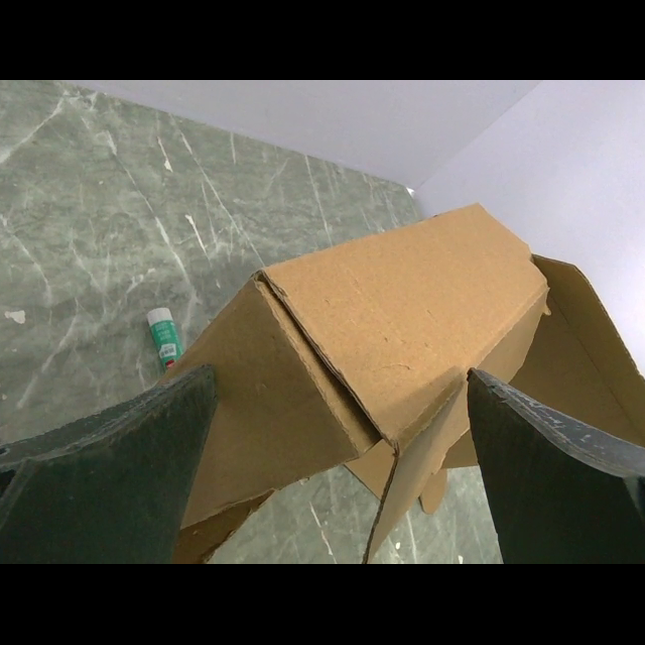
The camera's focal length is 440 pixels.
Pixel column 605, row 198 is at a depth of 76.3 cm.
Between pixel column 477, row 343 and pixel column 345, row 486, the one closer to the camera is pixel column 477, row 343.
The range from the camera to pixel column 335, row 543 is 40.1 cm.
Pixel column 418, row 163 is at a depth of 91.8 cm.
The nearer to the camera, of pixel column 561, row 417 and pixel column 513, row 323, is pixel column 561, row 417.
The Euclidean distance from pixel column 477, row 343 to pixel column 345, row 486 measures 31.8 cm.
